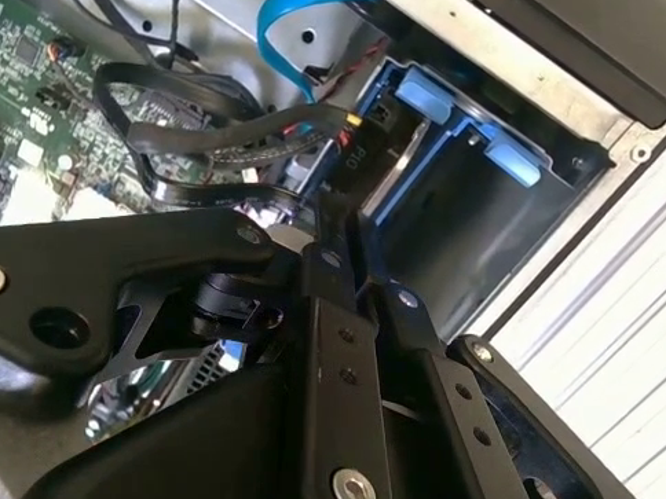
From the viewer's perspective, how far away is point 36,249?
81 mm

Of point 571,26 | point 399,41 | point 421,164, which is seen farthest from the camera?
point 421,164

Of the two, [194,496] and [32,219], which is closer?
[194,496]

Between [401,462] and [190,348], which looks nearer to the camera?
[401,462]

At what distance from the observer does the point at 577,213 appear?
6.06 inches

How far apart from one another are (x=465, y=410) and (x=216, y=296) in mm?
51

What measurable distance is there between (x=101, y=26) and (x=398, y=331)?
27.1cm

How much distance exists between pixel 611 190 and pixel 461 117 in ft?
0.18

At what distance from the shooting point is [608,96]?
5.53 inches

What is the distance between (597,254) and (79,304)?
324 millimetres

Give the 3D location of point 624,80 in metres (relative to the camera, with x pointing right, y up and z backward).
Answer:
(0.073, 0.043, -0.139)

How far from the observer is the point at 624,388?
1.194ft

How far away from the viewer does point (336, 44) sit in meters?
0.21

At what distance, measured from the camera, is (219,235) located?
108mm

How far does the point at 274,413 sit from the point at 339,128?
108 millimetres

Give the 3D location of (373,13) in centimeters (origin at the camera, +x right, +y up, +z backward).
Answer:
(1.2, 6.9, -15.8)

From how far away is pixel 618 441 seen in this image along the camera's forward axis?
37.9cm

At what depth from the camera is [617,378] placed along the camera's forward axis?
361mm

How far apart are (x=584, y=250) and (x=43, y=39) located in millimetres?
335

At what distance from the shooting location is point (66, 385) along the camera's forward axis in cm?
6.9

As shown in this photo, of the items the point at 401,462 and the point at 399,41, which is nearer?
the point at 401,462

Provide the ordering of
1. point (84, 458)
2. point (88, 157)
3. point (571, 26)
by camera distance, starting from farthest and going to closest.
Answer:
point (88, 157), point (571, 26), point (84, 458)

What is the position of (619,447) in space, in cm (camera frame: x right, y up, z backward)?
(19.9, -13.7, -38.0)
